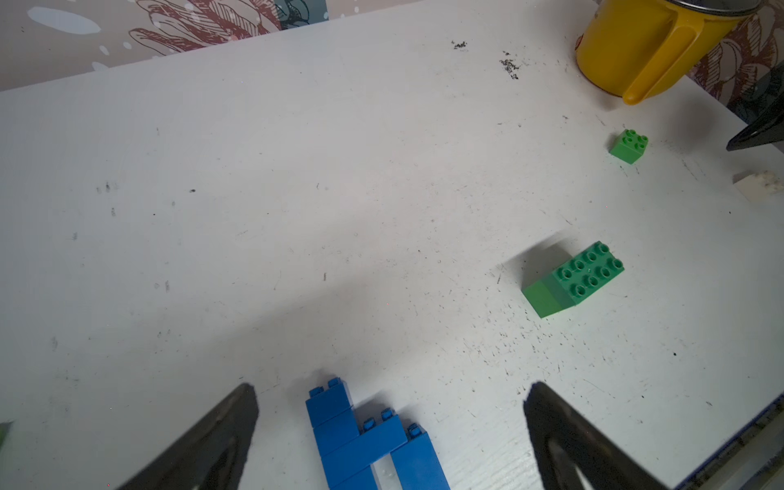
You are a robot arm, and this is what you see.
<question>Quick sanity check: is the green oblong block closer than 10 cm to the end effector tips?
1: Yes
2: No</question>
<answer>2</answer>
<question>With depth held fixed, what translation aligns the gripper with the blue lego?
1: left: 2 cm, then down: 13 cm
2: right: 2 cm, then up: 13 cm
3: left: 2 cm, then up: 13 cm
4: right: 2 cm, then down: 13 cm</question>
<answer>1</answer>
